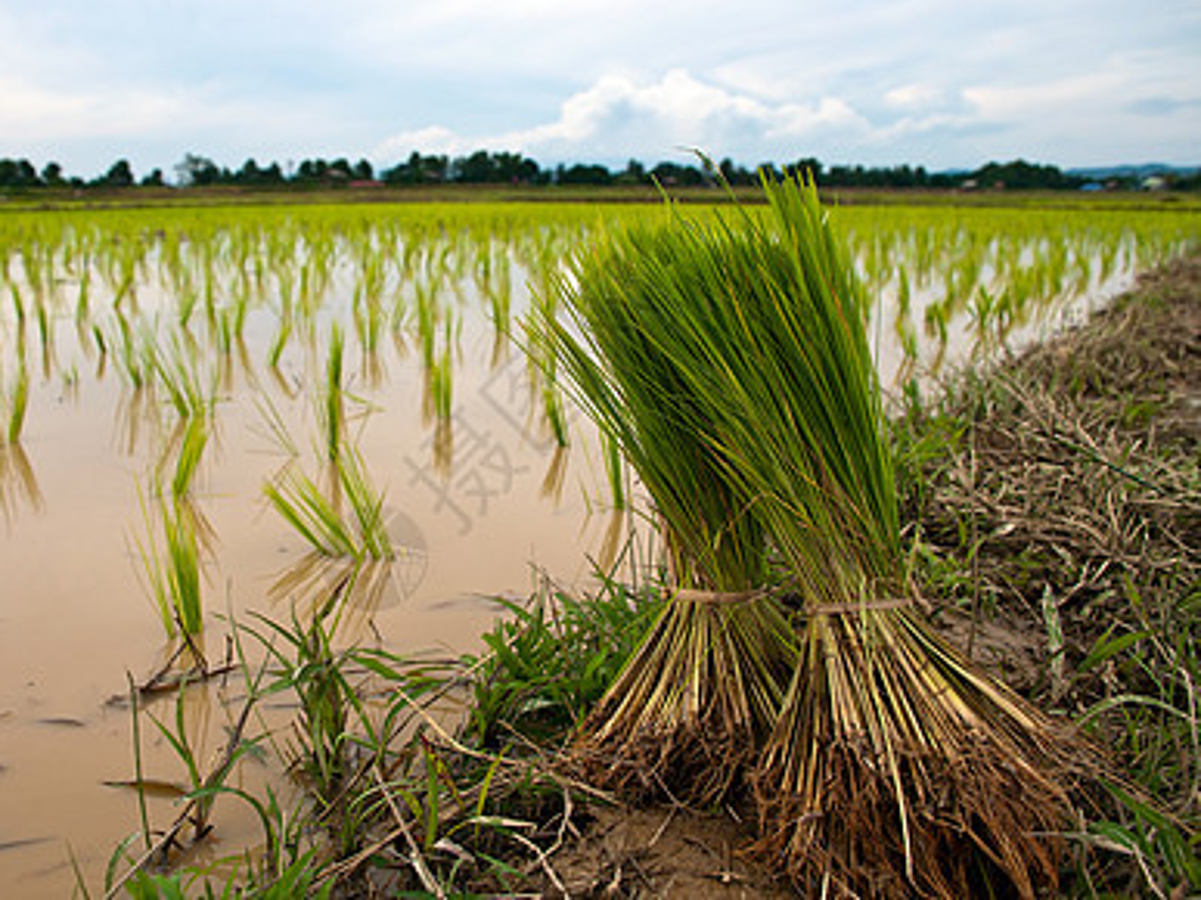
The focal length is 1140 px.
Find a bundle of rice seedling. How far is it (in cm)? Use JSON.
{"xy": [693, 513], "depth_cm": 91.6}
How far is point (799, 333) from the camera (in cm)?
84.8
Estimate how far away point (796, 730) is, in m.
0.824
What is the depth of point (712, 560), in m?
0.885
